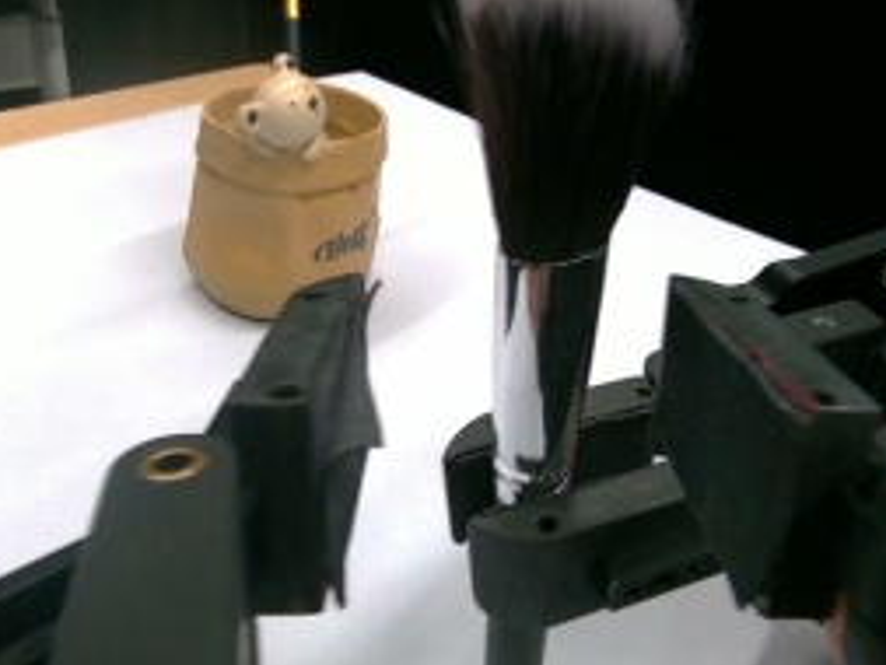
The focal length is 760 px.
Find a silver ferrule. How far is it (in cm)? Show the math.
Position in the image: (548, 292)
Edge pixels: (496, 374), (587, 377)
Size in the image = sqrt((587 - 496)^2 + (377 - 374)^2) = 91 px
Actual size ≈ 1.3 cm
Depth = focal length * actual size / size in the image = 760 * 1.3 / 91 = 10.9 cm
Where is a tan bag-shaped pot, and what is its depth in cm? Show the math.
Position in the image: (285, 211)
Edge pixels: (195, 192), (377, 209)
Size in the image = sqrt((377 - 195)^2 + (209 - 192)^2) = 183 px
Actual size ≈ 7.3 cm
Depth = focal length * actual size / size in the image = 760 * 7.3 / 183 = 30.3 cm
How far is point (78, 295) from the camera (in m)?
0.318
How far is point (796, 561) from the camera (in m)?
0.076
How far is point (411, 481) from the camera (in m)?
0.258
